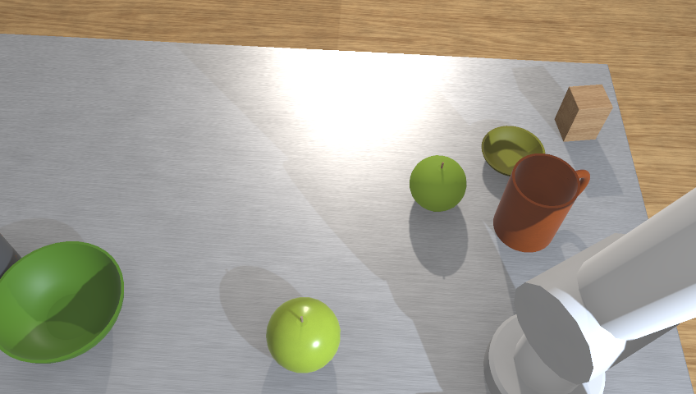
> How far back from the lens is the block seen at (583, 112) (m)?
0.791
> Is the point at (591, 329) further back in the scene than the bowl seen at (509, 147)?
no
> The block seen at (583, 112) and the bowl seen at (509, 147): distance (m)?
0.102
